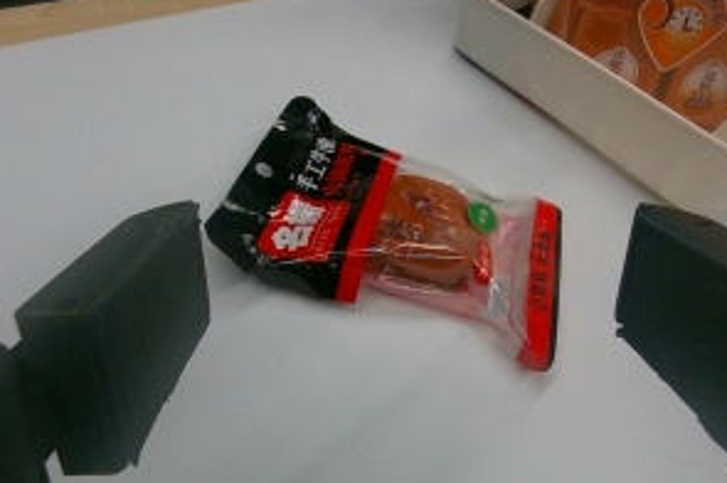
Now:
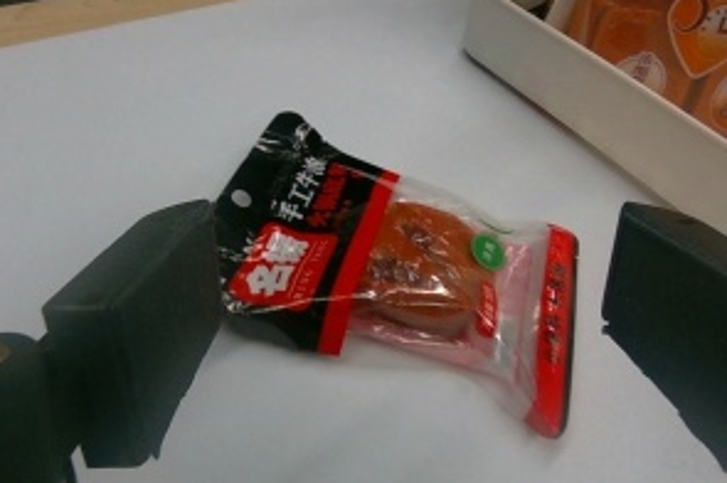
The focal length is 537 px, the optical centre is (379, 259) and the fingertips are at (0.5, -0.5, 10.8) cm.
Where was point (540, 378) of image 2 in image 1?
[531, 323]
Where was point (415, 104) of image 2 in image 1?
[413, 95]
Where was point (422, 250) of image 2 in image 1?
[425, 213]
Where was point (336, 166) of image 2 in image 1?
[345, 145]
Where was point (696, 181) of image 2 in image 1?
[666, 160]
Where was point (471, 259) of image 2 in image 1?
[469, 223]
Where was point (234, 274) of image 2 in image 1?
[261, 232]
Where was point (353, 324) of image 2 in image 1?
[366, 276]
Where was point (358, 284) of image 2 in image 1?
[371, 241]
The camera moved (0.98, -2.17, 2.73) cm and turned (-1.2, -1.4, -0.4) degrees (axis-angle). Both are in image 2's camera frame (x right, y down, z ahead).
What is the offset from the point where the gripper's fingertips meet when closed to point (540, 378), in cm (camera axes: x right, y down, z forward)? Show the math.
Match in image 1: (531, 323)
Lens distortion: small
Without the rotation = (531, 323) rotated by (1.2, 1.4, 0.4) degrees = (544, 313)
Shift in y = 313 - 378 = -65 px
Pixels from centre = 313 - 259 = 54 px
Depth = (focal length * move down - pixels from centre * move ahead) / shift = (537 * (-2.17) - 54 * 2.73) / (-65) = (-1165.29 - 147.42) / (-65) = -1312.71 / (-65) = 20.2 cm
Right of the camera = (x - centre x) * depth / focal length = (540 - 379) * 20.2 / 537 = 6.1 cm
Down from the camera = (y - centre y) * depth / focal length = (378 - 259) * 20.2 / 537 = 4.5 cm
Offset = (right, down, depth) - fingertips = (6.1, 4.5, 20.2) - (0.5, -0.5, 10.8) = (5.6, 5.0, 9.4) cm
Is that point where the fingertips would close? no
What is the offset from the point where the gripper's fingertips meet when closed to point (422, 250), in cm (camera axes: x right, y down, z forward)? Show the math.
Match in image 1: (425, 213)
Lens distortion: small
Without the rotation = (425, 213) rotated by (1.2, 1.4, 0.4) degrees = (439, 202)
Shift in y = 202 - 250 = -48 px
Pixels from centre = 202 - 259 = -57 px
Depth = (focal length * move down - pixels from centre * move ahead) / shift = (537 * (-2.17) - (-57) * 2.73) / (-48) = (-1165.29 - (-155.61)) / (-48) = -1009.68 / (-48) = 21.0 cm
Right of the camera = (x - centre x) * depth / focal length = (422 - 379) * 21.0 / 537 = 1.7 cm
Down from the camera = (y - centre y) * depth / focal length = (250 - 259) * 21.0 / 537 = -0.4 cm
Offset = (right, down, depth) - fingertips = (1.7, -0.4, 21.0) - (0.5, -0.5, 10.8) = (1.2, 0.1, 10.2) cm
Is that point where the fingertips would close? no
